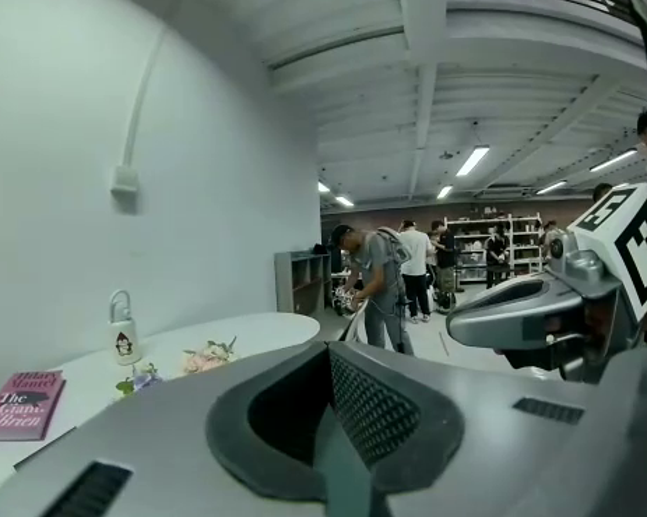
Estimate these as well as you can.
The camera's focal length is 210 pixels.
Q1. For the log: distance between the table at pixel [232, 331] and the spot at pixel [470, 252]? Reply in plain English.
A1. About 5.66 metres, straight-line.

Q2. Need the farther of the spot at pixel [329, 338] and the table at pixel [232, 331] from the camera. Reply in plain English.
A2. Probably the spot at pixel [329, 338].

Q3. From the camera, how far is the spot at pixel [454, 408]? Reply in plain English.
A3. Close to 0.05 metres.

